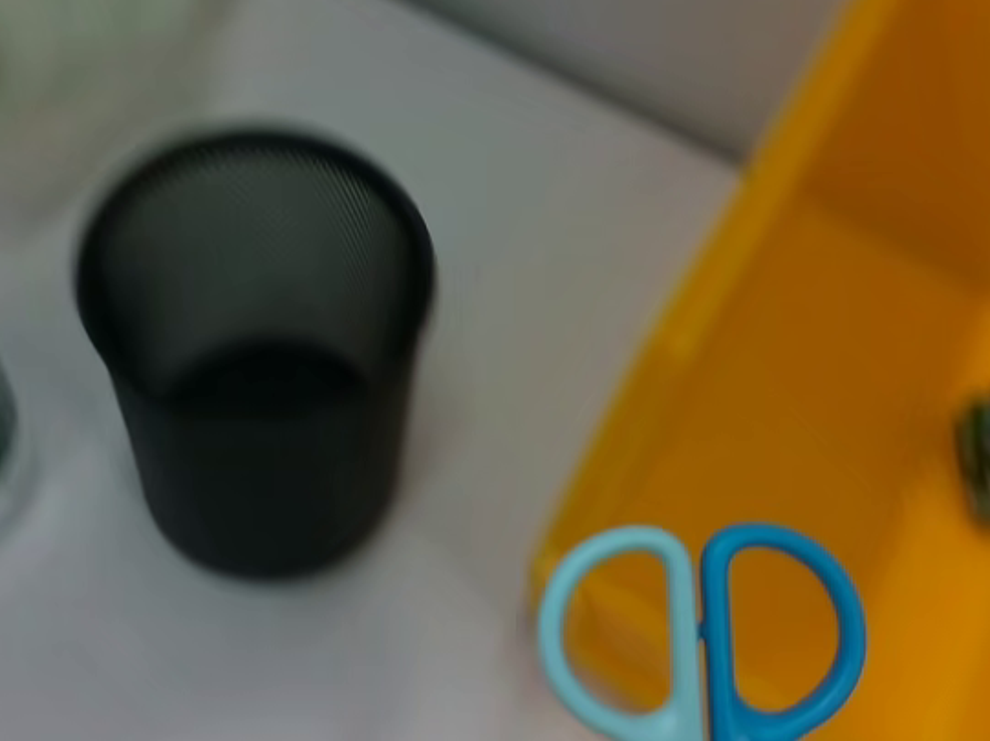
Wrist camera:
Width of the pen holder please. Answer: Approximately 0.076m.
How long is the pen holder? Answer: Approximately 0.123m.
What distance separates the yellow bin from the camera? Answer: Approximately 0.404m.
